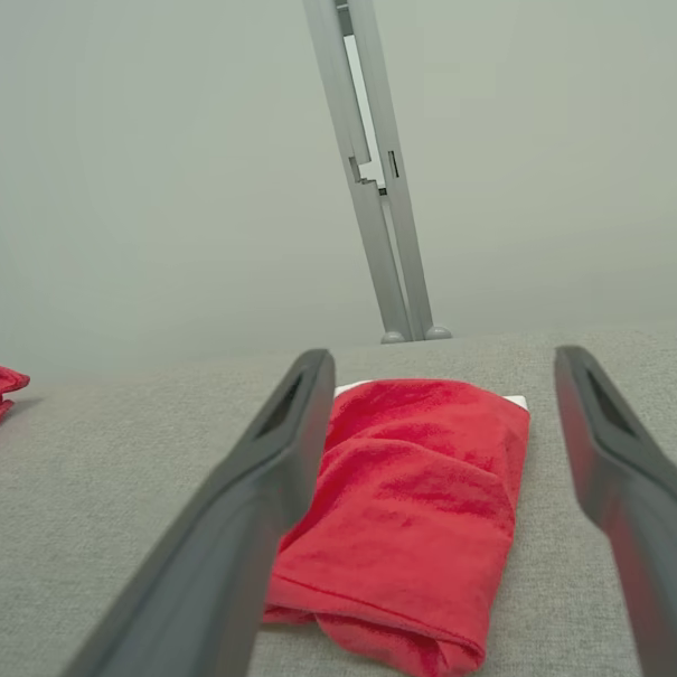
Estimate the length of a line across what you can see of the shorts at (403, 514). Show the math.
True size: about 14.4 cm
Opposite edges: (368, 657), (438, 379)
Size in pixels = sqrt((438 - 368)^2 + (657 - 379)^2) = 287 px
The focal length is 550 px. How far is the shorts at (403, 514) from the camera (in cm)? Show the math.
Distance = focal length * true size / size in pixels = 550 * 14.4 / 287 = 27.6 cm
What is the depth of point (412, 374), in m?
0.444
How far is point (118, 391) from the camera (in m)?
0.526
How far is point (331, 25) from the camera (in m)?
0.674
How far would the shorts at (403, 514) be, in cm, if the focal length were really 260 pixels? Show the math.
Distance = focal length * true size / size in pixels = 260 * 14.4 / 287 = 13.0 cm
